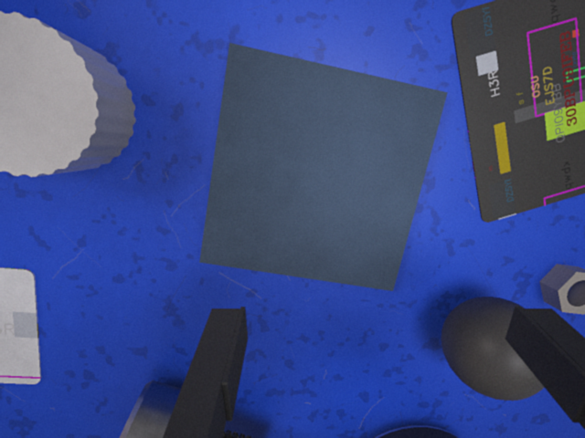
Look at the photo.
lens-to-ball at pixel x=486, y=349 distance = 11.9 centimetres
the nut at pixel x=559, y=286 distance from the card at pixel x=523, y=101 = 8.2 centimetres
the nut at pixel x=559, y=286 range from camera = 14.2 centimetres
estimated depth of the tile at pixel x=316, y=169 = 12.8 centimetres
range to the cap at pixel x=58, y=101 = 9.4 centimetres
